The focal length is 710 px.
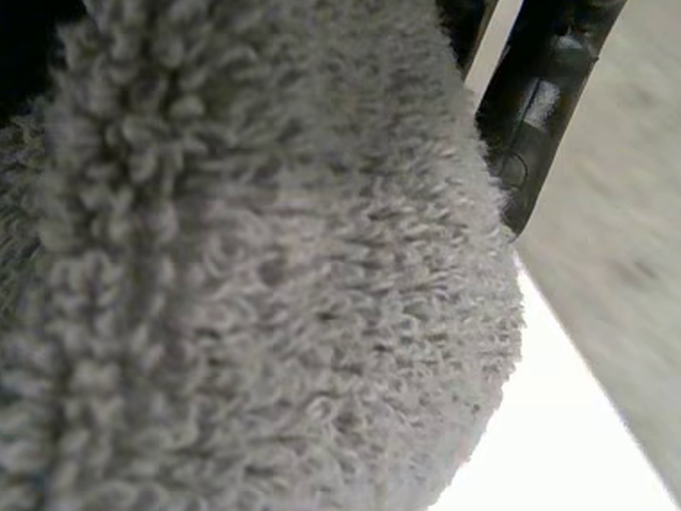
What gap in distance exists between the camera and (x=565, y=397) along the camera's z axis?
1.473 feet

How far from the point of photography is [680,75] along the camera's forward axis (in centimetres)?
57.7

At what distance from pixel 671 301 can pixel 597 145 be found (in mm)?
137

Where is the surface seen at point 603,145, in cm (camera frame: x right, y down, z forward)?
(21.6, -9.2, 60.3)

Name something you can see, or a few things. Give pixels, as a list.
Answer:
- towel [240,342]

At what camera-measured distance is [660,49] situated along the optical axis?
1.912 ft

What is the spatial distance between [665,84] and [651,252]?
0.440 feet

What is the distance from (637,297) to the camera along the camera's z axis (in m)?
0.591

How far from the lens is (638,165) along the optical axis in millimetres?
590

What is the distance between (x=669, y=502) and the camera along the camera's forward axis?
1.669 feet

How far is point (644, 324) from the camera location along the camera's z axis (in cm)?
58.8

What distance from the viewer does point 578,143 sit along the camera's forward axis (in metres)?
0.612

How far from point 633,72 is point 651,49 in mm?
22

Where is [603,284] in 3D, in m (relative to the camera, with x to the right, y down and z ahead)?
(0.214, 0.024, 0.603)
